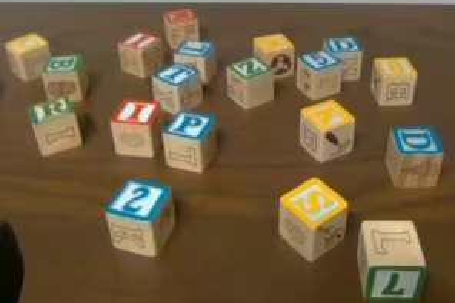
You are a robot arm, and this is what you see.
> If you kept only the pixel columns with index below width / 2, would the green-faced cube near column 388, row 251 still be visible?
no
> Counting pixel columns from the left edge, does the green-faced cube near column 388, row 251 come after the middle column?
yes
